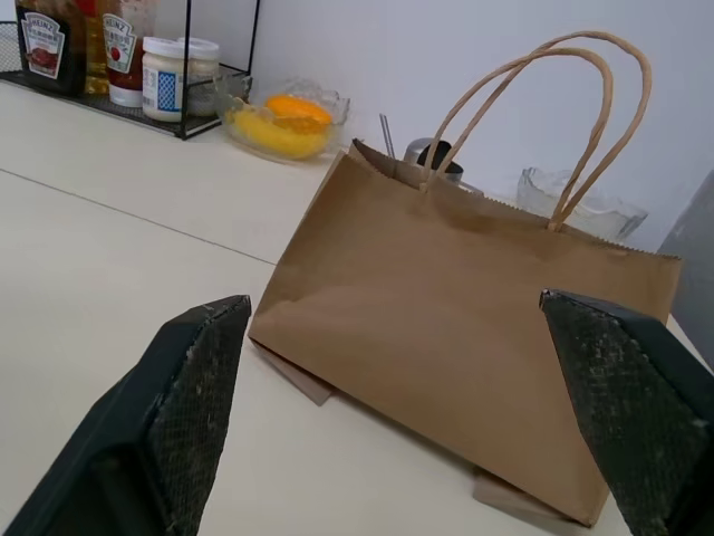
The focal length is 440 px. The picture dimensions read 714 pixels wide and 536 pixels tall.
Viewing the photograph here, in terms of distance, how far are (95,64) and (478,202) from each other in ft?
1.989

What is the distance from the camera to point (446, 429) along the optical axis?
0.233 metres

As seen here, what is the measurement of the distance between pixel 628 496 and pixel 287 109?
2.076ft

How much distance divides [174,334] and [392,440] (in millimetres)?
198

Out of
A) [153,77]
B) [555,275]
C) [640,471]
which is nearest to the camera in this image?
[640,471]

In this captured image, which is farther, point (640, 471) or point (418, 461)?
point (418, 461)

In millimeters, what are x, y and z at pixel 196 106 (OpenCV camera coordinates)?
(-223, -235, 634)

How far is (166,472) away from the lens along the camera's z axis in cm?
6.2

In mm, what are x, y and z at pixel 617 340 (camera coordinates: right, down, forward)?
(46, 12, 76)

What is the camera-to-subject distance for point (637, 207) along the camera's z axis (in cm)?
66.4

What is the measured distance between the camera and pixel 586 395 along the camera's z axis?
0.085 m

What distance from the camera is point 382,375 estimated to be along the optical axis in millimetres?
244

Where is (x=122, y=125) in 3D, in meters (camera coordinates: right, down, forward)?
(-0.293, -0.183, 0.560)

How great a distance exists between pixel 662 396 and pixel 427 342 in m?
0.177

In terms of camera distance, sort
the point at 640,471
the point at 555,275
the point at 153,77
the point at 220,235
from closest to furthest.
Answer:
the point at 640,471 → the point at 555,275 → the point at 220,235 → the point at 153,77

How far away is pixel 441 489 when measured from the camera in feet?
0.747

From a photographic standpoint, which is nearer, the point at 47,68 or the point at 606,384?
the point at 606,384

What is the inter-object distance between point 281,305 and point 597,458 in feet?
0.669

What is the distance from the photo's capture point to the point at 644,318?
0.253 ft

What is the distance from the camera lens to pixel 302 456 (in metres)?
0.224

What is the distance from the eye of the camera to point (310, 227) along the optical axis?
264 mm

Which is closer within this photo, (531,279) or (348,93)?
(531,279)

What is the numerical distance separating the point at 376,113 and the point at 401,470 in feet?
1.871
